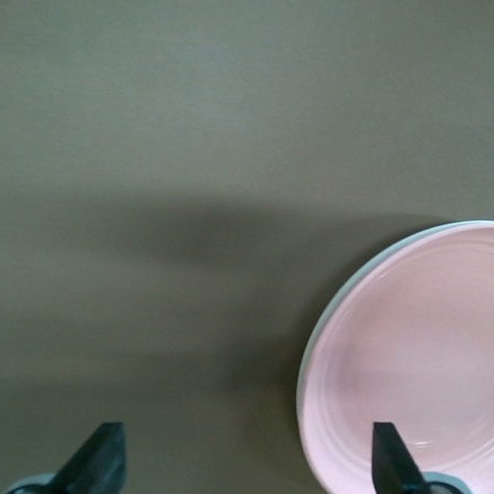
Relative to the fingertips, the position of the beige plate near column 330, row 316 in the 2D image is higher.
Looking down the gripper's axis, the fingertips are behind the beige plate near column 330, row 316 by 8 centimetres.
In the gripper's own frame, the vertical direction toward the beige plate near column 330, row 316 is up.
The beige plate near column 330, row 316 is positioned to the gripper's right.
